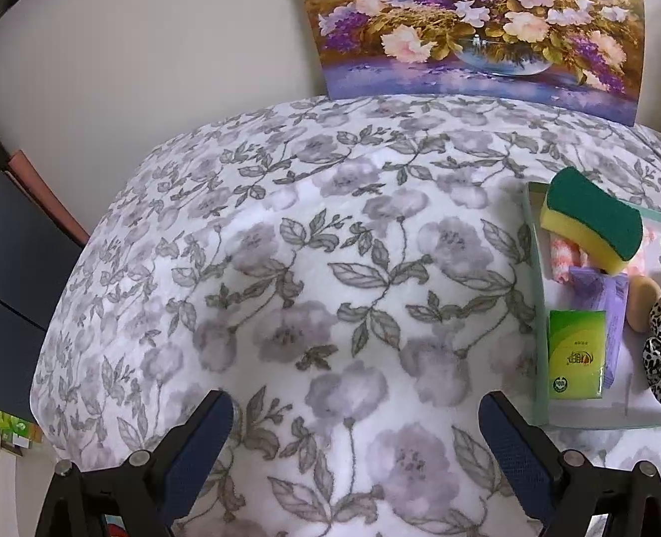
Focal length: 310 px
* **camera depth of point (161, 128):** 65.6 centimeters
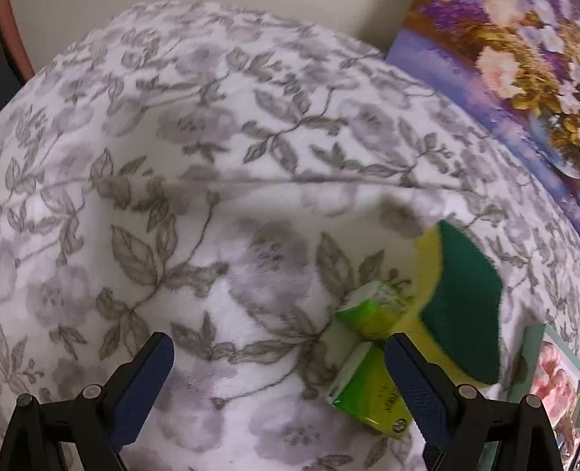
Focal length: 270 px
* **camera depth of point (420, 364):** 8.2 centimeters
